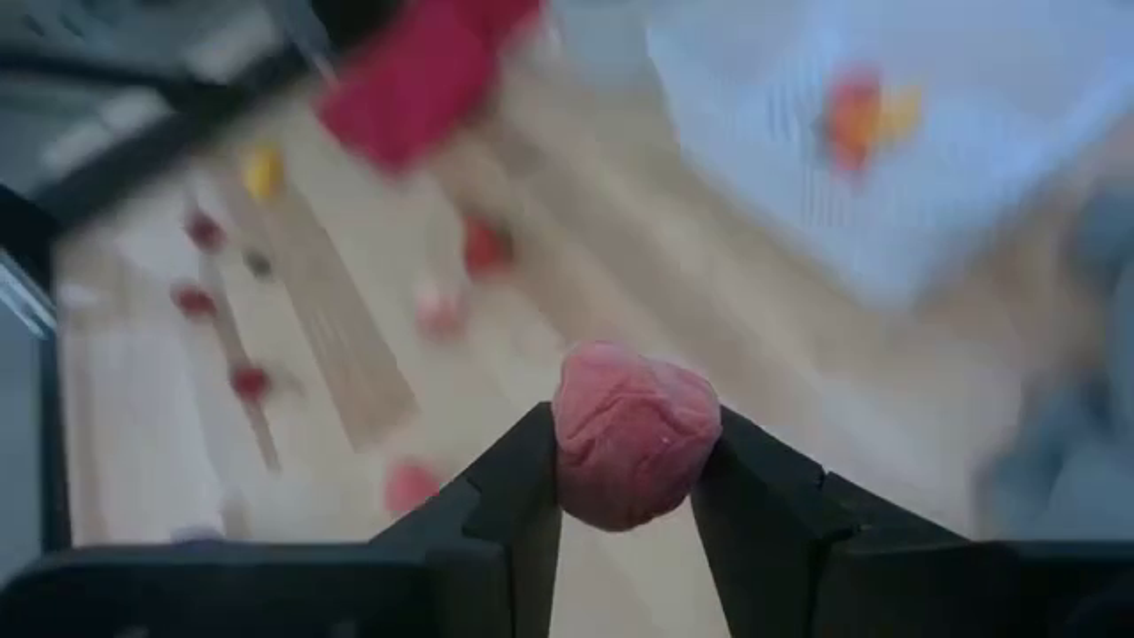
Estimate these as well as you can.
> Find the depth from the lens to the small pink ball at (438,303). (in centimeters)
Around 34.7 cm.
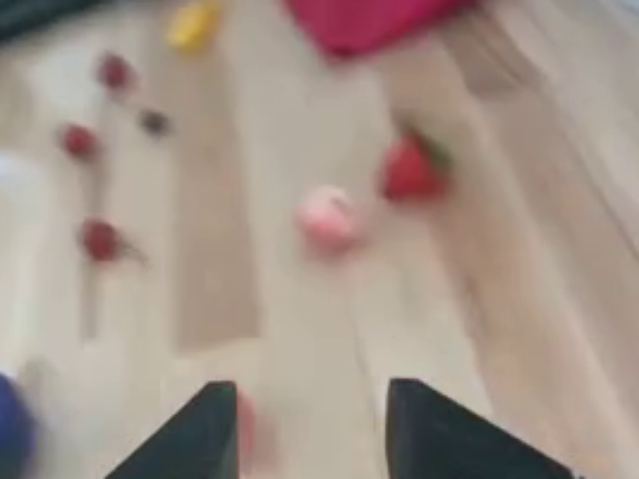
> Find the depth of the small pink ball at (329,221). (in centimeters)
Around 37.4 cm.
